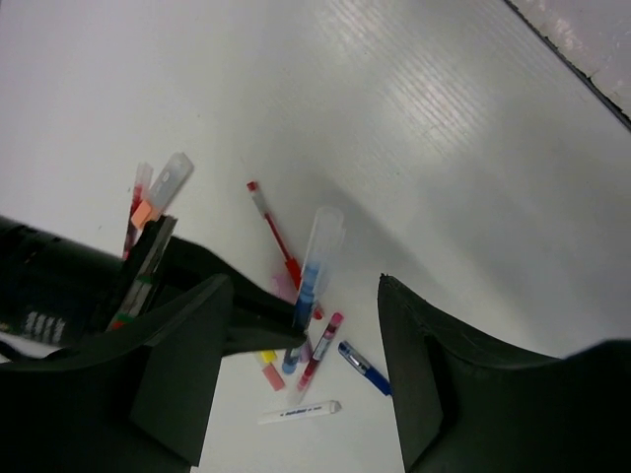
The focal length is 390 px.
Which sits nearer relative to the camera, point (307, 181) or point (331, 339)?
point (307, 181)

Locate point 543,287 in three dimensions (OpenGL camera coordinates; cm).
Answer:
(16.5, -3.7, -28.1)

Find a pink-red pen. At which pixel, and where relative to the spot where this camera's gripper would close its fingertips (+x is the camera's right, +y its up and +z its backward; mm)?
(322, 353), offset (11, -101, -246)

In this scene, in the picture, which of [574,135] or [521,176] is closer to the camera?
[574,135]

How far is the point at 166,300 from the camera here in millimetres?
188

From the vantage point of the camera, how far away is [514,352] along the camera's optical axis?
0.246 feet

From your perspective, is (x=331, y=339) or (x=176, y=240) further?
(x=331, y=339)

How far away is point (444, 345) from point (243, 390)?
1.474ft

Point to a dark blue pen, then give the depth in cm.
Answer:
(365, 368), 37.5 cm

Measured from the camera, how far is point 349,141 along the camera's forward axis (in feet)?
1.041

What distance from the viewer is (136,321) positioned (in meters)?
0.098

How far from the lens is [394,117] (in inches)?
11.62

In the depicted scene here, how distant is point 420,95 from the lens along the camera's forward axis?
0.924 ft

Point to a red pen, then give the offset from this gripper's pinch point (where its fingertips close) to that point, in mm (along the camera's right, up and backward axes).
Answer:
(277, 232), offset (-34, 23, -230)

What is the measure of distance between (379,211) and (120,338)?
260 millimetres

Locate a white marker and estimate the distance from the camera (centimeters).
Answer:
(301, 412), 44.0 centimeters

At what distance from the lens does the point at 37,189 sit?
56.4cm

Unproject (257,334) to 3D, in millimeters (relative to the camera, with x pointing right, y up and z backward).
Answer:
(-33, -53, -208)

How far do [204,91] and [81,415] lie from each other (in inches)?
14.25

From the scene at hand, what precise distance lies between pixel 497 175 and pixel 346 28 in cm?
15.8

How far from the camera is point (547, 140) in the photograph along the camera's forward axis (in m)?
0.253
